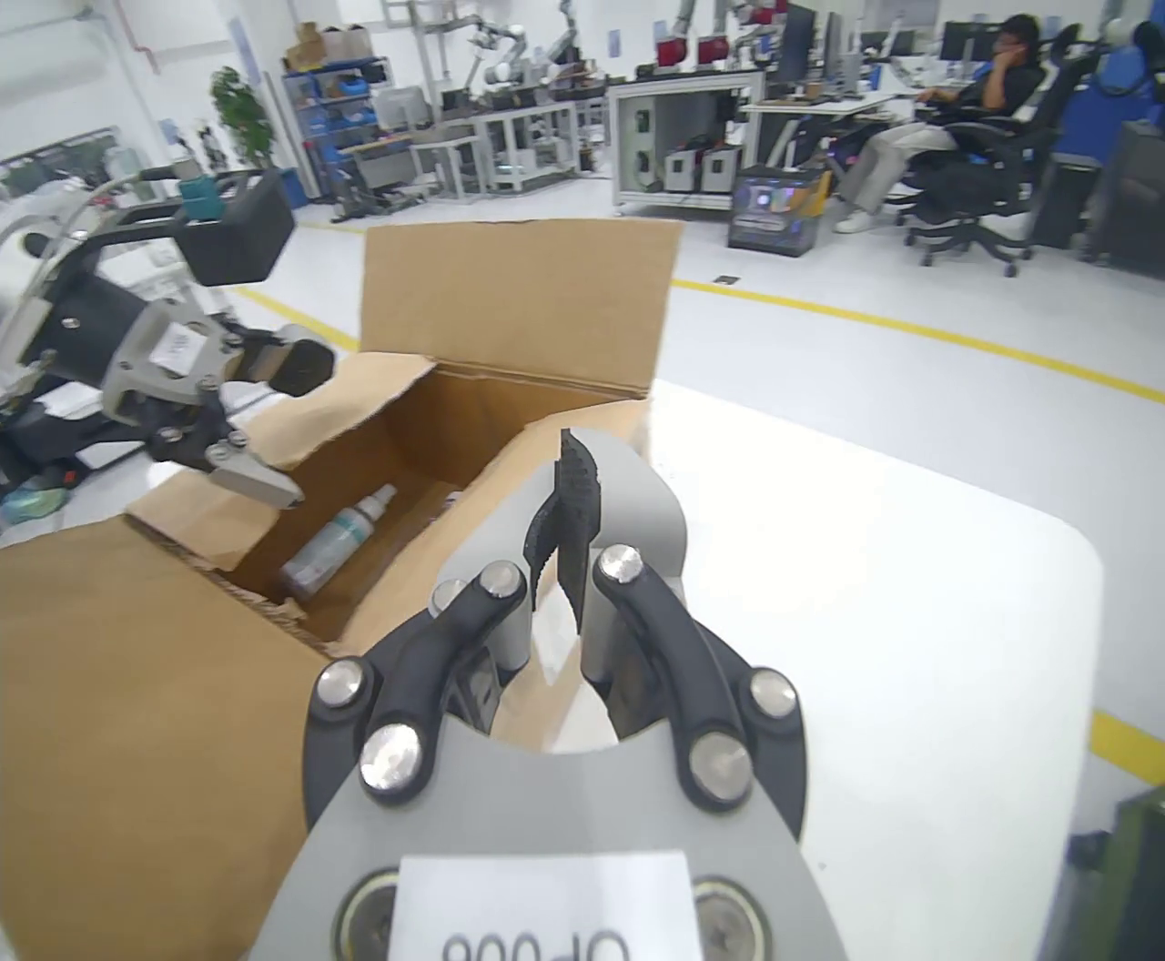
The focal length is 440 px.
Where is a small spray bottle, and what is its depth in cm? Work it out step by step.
Pixel: (337, 541)
Edge pixels: (289, 589), (394, 487)
Size in pixels = sqrt((394 - 289)^2 + (589 - 487)^2) = 146 px
Actual size: about 12.7 cm
Distance = focal length * actual size / size in pixels = 440 * 12.7 / 146 = 38.3 cm
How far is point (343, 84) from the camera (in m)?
4.94
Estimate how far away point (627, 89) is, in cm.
301.3
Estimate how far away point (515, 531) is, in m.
0.10
